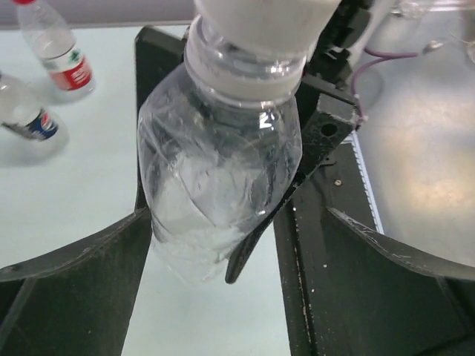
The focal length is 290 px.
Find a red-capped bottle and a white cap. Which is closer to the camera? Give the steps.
Red-capped bottle: pixel (47, 33), depth ≈ 40.0 cm
White cap: pixel (277, 29), depth ≈ 5.9 cm
Depths: 5.9 < 40.0
Answer: white cap
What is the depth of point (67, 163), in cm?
45.1
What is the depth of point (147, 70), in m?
0.14
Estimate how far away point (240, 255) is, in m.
0.17
